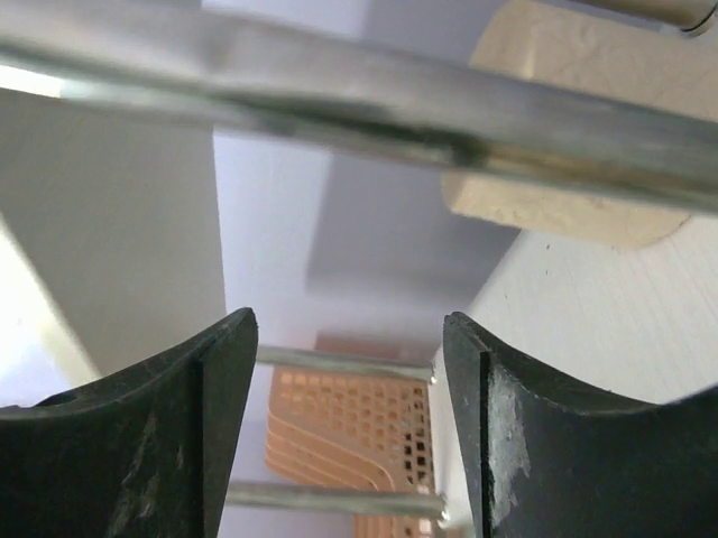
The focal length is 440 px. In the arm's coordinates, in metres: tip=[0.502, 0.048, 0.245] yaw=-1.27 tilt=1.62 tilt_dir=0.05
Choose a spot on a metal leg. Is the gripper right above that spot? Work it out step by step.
Metal leg: at (449, 118)
Spot straight below the gripper: (358, 315)
Offset right in the image ≈ 0.073 m
Offset up in the image ≈ -0.011 m, after correcting for the viewing angle (in raw pixels, the point is above the landing spot)
Image right, in the arm's axes = (cos(yaw), sin(yaw)) = (cos(-1.27), sin(-1.27)) = (0.296, -0.955)
Image up, in the arm's axes = (-sin(yaw), cos(yaw)) = (0.955, 0.296)
Move = offset right × image right + offset up × image up = 0.073 × (0.296, -0.955) + (-0.011) × (0.955, 0.296) = (0.011, -0.073) m
New position = tip + move = (0.502, 0.048) + (0.011, -0.073) = (0.513, -0.025) m
Distance to move = √(0.011² + (-0.073)²) = 0.074 m
Lined up (within 0.02 m)? 0.074 ≥ 0.02, so no
